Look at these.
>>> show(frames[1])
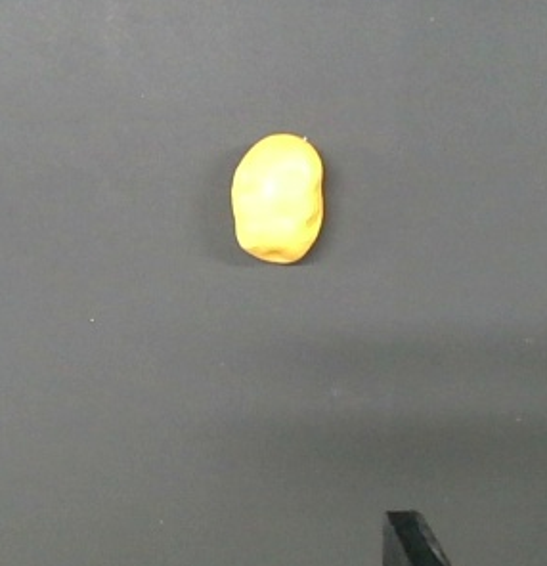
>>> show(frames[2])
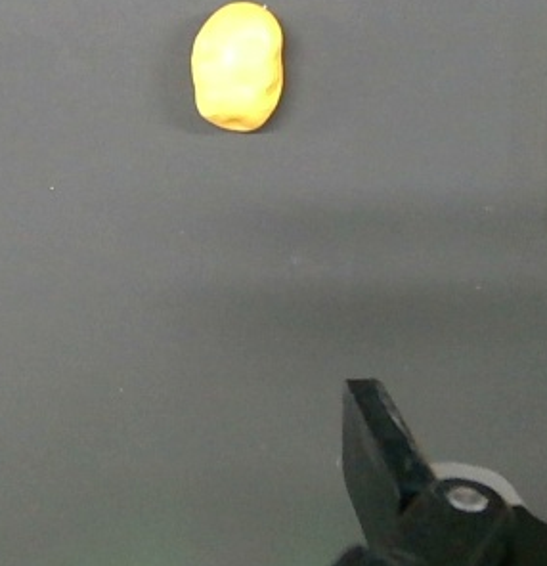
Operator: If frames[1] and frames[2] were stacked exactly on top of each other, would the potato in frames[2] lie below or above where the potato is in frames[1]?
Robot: Above
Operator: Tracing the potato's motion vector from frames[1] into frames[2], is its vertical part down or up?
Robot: Up
